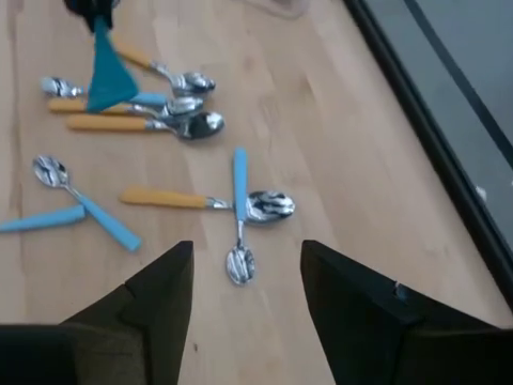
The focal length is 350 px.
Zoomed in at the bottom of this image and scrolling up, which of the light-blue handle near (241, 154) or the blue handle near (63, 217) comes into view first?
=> The blue handle
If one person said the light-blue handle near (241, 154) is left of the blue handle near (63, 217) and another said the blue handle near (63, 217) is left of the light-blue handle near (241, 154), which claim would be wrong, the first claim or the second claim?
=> The first claim
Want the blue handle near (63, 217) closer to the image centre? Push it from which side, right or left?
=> Left
